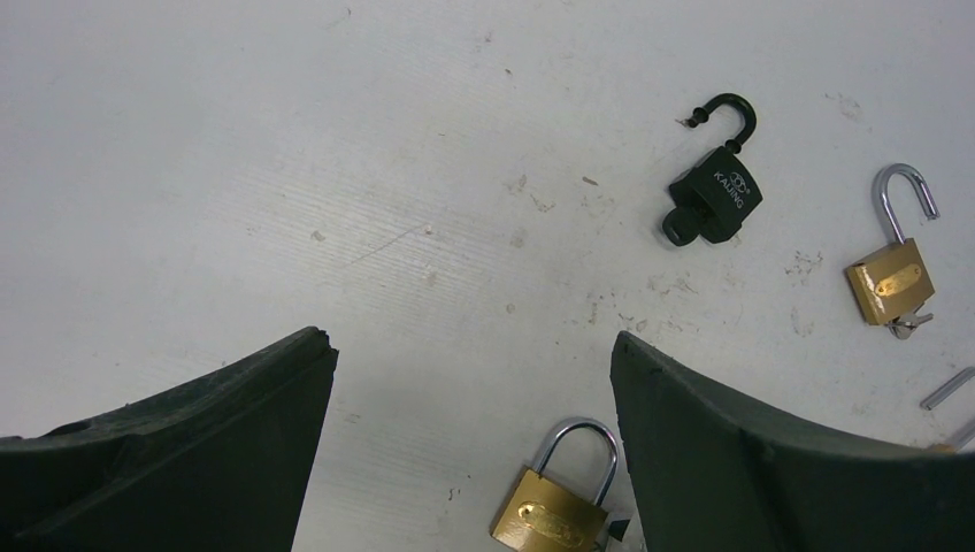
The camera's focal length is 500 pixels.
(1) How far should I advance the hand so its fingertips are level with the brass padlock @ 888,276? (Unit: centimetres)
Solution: About 17.6 cm.
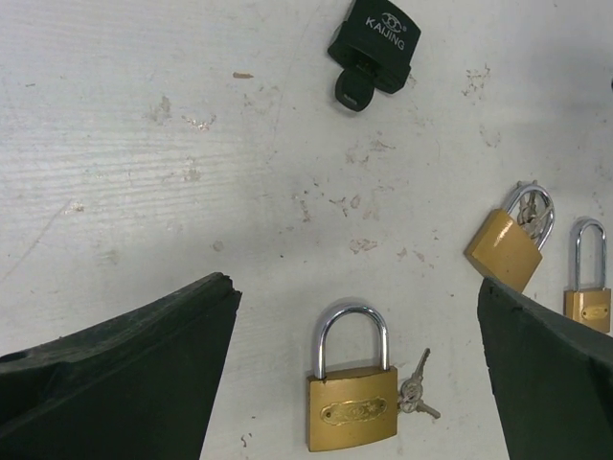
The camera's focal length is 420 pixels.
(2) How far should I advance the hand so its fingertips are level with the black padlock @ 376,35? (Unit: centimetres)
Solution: About 19.6 cm.
